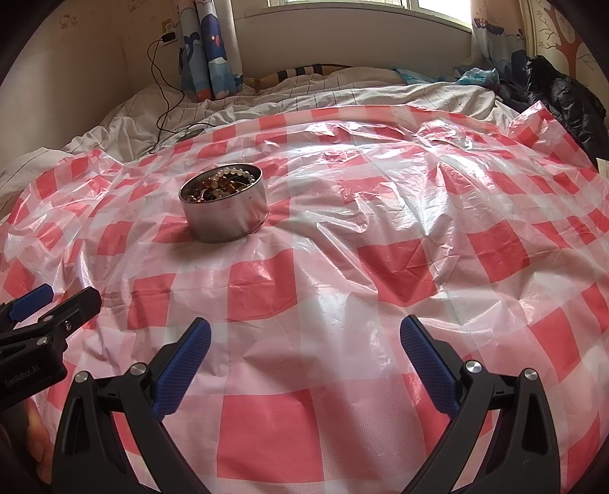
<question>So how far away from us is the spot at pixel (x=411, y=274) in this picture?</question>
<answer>17 cm</answer>
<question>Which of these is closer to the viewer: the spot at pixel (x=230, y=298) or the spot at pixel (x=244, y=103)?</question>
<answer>the spot at pixel (x=230, y=298)</answer>
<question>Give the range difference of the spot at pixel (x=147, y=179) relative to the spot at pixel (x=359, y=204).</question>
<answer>13 cm</answer>
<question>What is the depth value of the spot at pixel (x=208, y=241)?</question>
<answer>23 cm</answer>
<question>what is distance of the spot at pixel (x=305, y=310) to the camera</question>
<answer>15 cm</answer>
